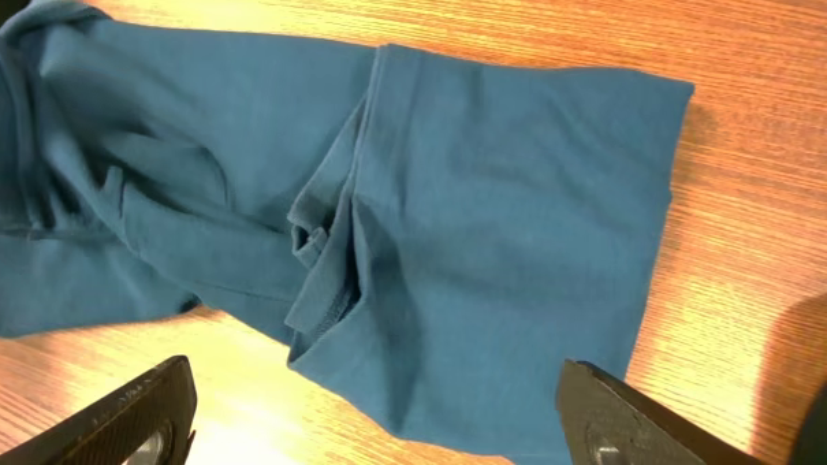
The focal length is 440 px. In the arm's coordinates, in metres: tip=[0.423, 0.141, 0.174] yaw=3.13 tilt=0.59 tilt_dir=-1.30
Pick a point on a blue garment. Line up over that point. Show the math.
Blue garment: pixel (166, 148)
Spot straight below the gripper: (439, 316)
Error right in the image ≈ -0.187 m
Error up in the image ≈ 0.110 m
Image right, in the arm's axes = (cos(yaw), sin(yaw)) = (cos(3.13), sin(3.13)) = (-1.000, 0.012)
Image up, in the arm's axes = (-sin(yaw), cos(yaw)) = (-0.012, -1.000)
Move = error right × image right + error up × image up = -0.187 × (-1.000, 0.012) + 0.110 × (-0.012, -1.000) = (0.186, -0.112) m
New position = tip + move = (0.423, 0.141) + (0.186, -0.112) = (0.609, 0.029) m
Distance to move = √(0.186² + (-0.112)²) = 0.217 m
Lined up before the move (within 0.02 m)? 0.217 ≥ 0.02, so no
